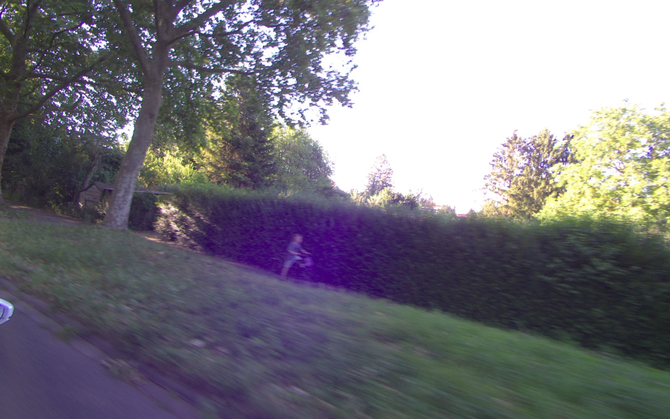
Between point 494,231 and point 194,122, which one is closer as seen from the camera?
point 494,231

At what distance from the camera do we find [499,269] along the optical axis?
8864mm

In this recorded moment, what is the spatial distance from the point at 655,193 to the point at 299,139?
28.8 metres

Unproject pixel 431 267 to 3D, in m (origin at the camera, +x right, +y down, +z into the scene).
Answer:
(2.70, 1.33, 9.78)

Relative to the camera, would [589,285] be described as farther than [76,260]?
Yes

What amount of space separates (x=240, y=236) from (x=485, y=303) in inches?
359

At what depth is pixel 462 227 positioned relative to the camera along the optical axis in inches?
394

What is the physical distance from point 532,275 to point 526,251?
584mm

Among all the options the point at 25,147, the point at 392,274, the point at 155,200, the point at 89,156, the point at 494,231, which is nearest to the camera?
the point at 494,231

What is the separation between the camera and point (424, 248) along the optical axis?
9.94m

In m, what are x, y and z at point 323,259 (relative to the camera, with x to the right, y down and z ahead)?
(-0.47, 1.40, 12.23)

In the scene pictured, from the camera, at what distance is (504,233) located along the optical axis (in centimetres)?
926

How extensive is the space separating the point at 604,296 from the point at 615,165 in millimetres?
32556

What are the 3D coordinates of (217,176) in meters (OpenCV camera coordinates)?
(-12.54, -4.26, 36.37)

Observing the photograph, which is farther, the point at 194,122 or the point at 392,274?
the point at 194,122

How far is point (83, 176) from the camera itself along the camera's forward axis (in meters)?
24.5

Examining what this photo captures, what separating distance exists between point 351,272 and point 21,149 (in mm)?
42551

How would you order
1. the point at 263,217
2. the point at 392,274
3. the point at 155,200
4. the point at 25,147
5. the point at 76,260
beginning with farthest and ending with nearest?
1. the point at 25,147
2. the point at 155,200
3. the point at 263,217
4. the point at 392,274
5. the point at 76,260

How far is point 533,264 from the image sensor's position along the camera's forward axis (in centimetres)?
842

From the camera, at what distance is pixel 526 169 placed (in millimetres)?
52779

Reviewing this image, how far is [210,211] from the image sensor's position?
1459 centimetres

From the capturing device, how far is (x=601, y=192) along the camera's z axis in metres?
34.9

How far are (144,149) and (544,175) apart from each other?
5746 cm
